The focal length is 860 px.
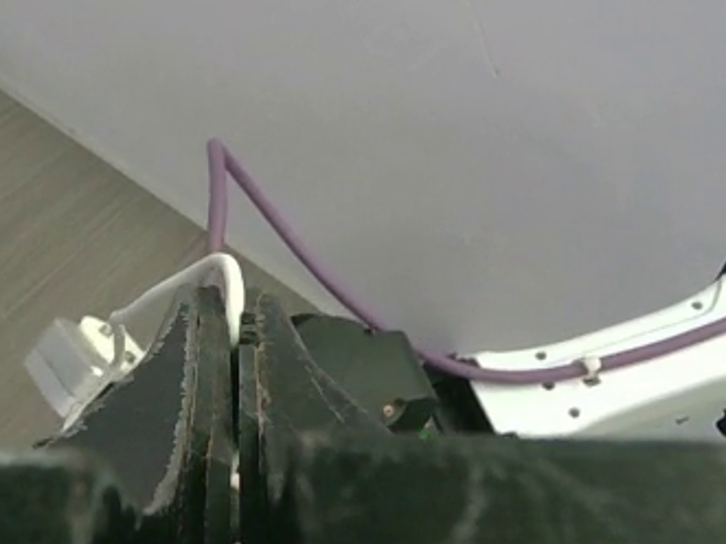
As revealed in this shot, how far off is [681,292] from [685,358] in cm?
36.2

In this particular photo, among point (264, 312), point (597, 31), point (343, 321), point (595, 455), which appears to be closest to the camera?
point (595, 455)

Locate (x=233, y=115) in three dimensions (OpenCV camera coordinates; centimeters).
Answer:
(-13.7, -16.5, 89.1)

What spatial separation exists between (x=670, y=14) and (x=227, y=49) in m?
0.41

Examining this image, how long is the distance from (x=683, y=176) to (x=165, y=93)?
20.32 inches

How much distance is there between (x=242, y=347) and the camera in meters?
0.11

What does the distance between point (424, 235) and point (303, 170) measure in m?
0.14

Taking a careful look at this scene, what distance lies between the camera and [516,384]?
461 millimetres

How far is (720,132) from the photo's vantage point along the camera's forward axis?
0.73m

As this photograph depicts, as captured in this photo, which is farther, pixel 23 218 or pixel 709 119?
pixel 23 218

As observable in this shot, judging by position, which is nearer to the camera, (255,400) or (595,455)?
(595,455)

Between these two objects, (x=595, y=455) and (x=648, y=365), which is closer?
(x=595, y=455)

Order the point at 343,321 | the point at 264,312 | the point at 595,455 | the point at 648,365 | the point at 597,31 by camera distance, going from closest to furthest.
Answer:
the point at 595,455 → the point at 264,312 → the point at 343,321 → the point at 648,365 → the point at 597,31

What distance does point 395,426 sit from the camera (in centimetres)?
37.1

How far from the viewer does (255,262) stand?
94.3 cm

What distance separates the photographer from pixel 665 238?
2.604ft

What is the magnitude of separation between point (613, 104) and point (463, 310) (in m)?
0.27

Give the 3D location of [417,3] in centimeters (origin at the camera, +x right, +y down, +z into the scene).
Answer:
(4.8, -23.7, 75.5)

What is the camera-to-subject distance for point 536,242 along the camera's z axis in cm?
84.4

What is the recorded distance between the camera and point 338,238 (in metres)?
0.93

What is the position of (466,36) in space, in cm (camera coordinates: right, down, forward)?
(8.9, -20.7, 75.6)

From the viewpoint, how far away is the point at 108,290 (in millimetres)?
821

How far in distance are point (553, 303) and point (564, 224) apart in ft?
0.30
